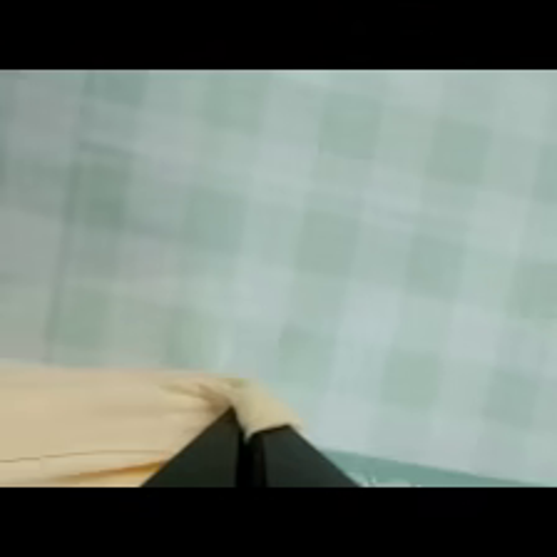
Q1. Estimate the distance from the camera to the spot at (503, 249). (Unit: mm) Format: JSON
A1. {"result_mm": 425}

Q2. What depth does the camera see the spot at (326, 396) at, in mm? Format: JSON
A2. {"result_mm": 419}

Q3. Depth estimate for the spot at (165, 389), please. (Unit: mm) Format: JSON
A3. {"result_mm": 401}

